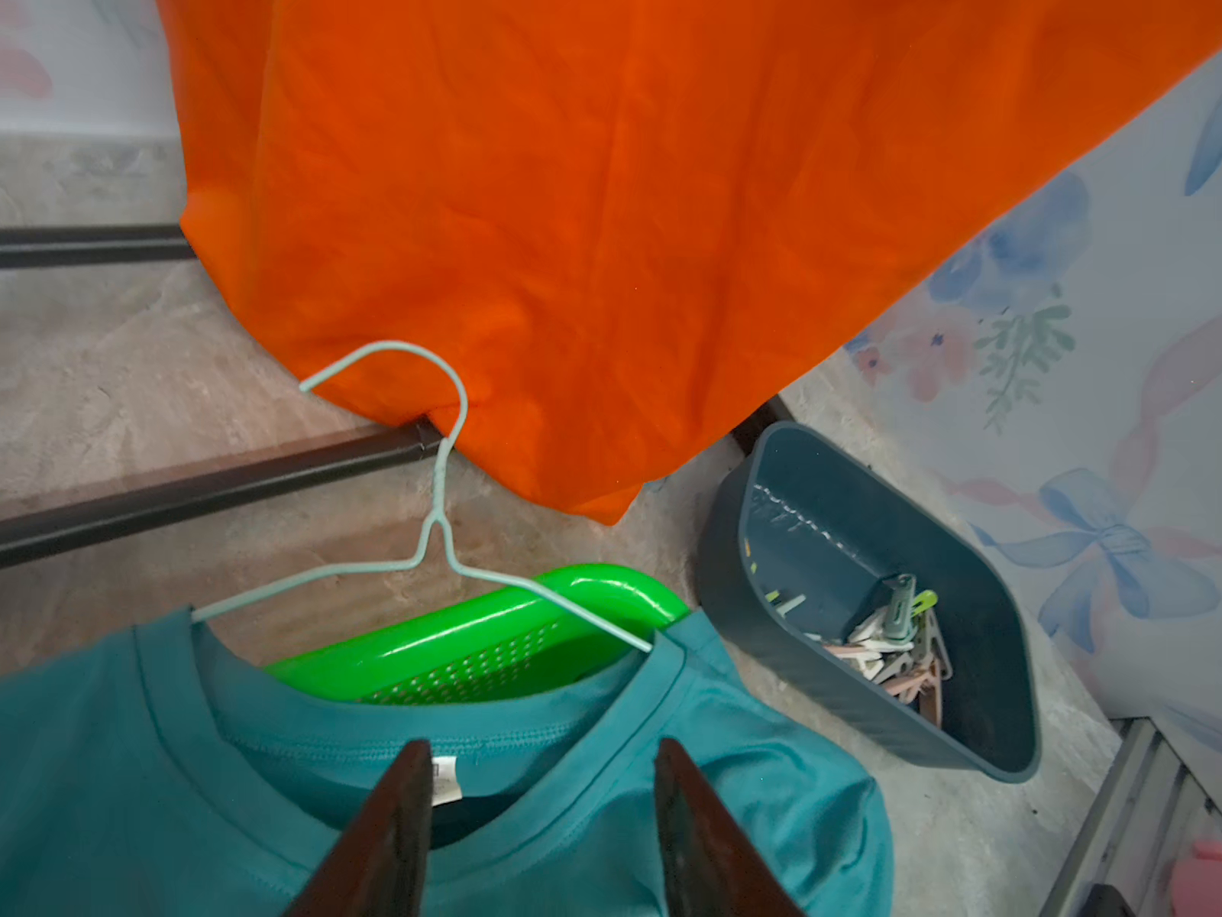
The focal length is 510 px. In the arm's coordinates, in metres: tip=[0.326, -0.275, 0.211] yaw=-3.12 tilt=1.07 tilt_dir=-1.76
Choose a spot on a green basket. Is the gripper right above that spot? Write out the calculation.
Green basket: pixel (502, 647)
Spot straight below the gripper: (403, 792)
Gap right in the picture: about 0.024 m
Gap up in the picture: about 0.047 m
Picture right, in the arm's axes = (cos(yaw), sin(yaw)) = (cos(-3.12), sin(-3.12)) = (-1.000, -0.022)
Picture up, in the arm's axes = (-sin(yaw), cos(yaw)) = (0.022, -1.000)
Move = gap right * picture right + gap up * picture up = 0.024 * (-1.000, -0.022) + 0.047 * (0.022, -1.000) = (-0.023, -0.048) m
Target = tip + move = (0.326, -0.275) + (-0.023, -0.048) = (0.303, -0.323) m
Length of the move = sqrt((-0.023)^2 + (-0.048)^2) = 0.053 m
Lined up (within 0.02 m)? 0.053 >= 0.02, so no
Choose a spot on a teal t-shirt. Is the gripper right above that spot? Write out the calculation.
Teal t-shirt: pixel (135, 778)
Spot straight below the gripper: (403, 792)
Gap right in the picture: about -0.087 m
Gap up in the picture: about 0.000 m
Picture right, in the arm's axes = (cos(yaw), sin(yaw)) = (cos(-3.12), sin(-3.12)) = (-1.000, -0.022)
Picture up, in the arm's axes = (-sin(yaw), cos(yaw)) = (0.022, -1.000)
Move = gap right * picture right + gap up * picture up = -0.087 * (-1.000, -0.022) + 0.000 * (0.022, -1.000) = (0.087, 0.002) m
Target = tip + move = (0.326, -0.275) + (0.087, 0.002) = (0.413, -0.273) m
Length of the move = sqrt(0.087^2 + 0.002^2) = 0.087 m
Lined up (within 0.02 m)? 0.087 >= 0.02, so no
